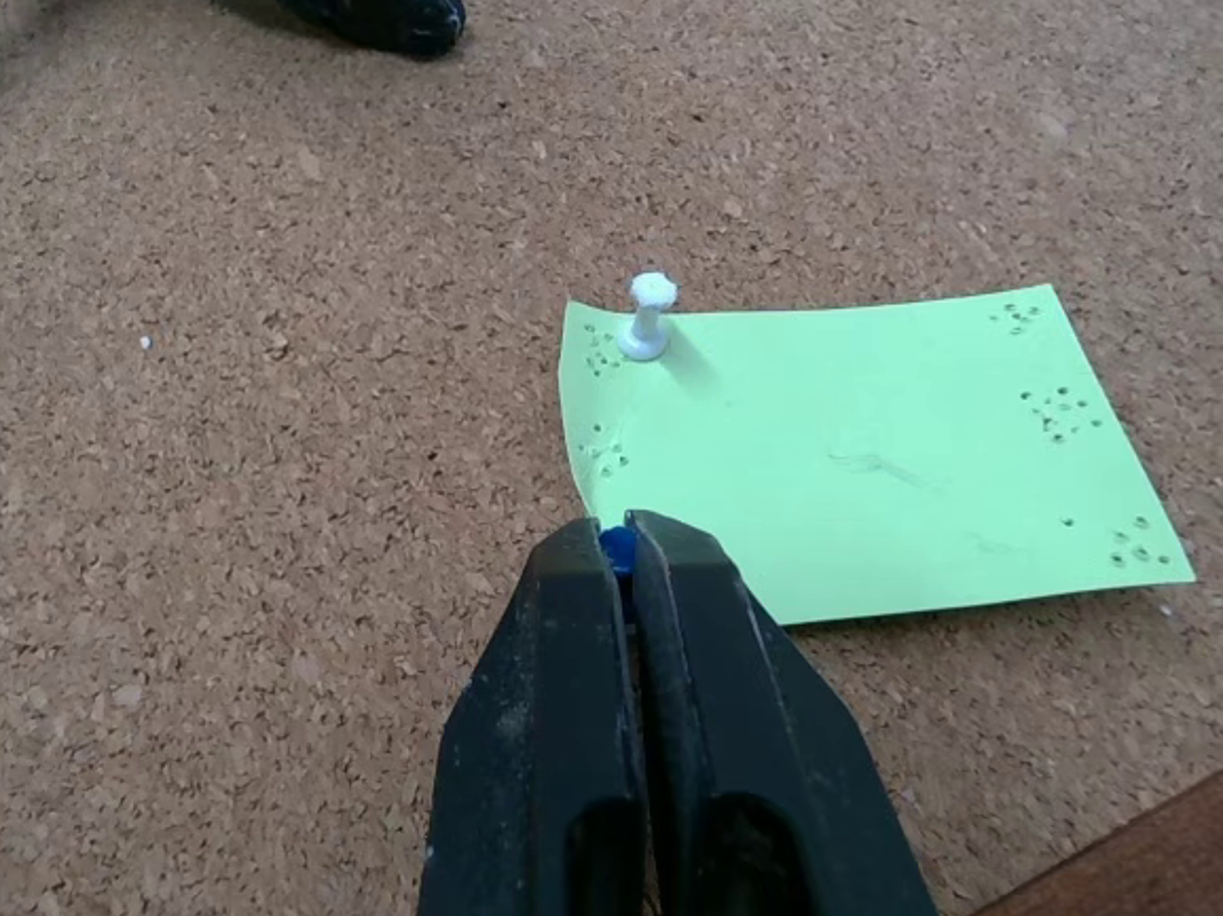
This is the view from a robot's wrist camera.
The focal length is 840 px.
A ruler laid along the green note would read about 79 millimeters.
